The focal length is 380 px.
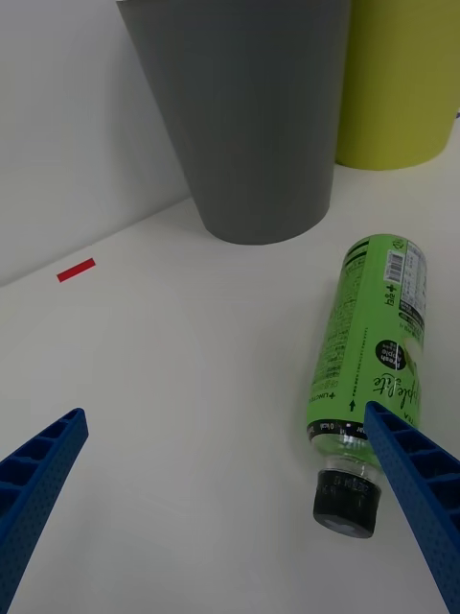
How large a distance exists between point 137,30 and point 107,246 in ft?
0.798

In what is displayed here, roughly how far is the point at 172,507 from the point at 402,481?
0.175 meters

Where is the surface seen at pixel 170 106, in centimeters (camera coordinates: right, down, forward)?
(-5.1, -17.8, 32.9)

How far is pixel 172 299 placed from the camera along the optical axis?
1.249 ft

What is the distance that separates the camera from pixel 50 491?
110mm

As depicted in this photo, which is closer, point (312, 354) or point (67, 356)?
point (312, 354)

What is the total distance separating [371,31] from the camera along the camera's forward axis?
1.214ft

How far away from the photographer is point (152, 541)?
8.89 inches

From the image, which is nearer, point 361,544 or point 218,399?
point 361,544

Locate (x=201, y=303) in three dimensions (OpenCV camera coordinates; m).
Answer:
(-0.026, -0.005, 0.367)

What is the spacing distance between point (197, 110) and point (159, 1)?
0.076 meters

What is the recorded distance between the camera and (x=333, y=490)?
18.8cm

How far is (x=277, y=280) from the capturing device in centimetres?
36.9

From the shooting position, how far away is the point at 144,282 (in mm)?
409

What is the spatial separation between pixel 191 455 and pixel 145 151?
1.175 feet

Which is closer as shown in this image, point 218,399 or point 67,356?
point 218,399

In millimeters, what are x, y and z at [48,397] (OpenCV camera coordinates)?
(-156, 76, 324)

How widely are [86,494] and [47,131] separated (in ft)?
1.159

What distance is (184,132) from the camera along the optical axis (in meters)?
0.340

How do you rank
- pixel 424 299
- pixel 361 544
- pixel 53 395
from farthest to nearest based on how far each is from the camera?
pixel 53 395
pixel 424 299
pixel 361 544

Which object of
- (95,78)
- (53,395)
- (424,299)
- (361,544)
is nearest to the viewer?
(361,544)

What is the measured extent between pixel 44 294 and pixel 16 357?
0.090 meters

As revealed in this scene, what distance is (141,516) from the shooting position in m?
0.238
